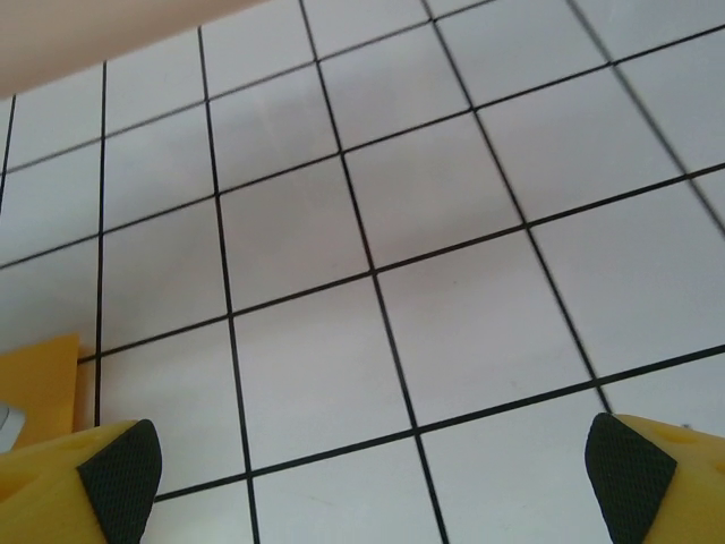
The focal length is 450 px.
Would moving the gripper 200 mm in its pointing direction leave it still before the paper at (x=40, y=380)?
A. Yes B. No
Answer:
B
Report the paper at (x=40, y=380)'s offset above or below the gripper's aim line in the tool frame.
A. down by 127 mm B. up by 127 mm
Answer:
A
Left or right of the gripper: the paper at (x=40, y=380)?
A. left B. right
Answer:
A
